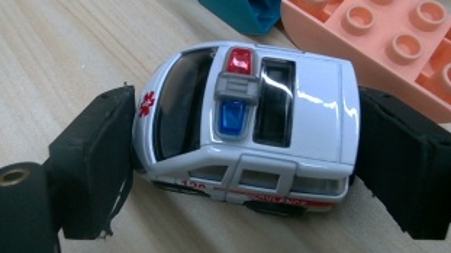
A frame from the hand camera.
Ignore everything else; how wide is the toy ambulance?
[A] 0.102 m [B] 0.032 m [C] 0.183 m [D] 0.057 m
D
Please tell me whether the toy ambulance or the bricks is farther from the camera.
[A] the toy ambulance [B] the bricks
B
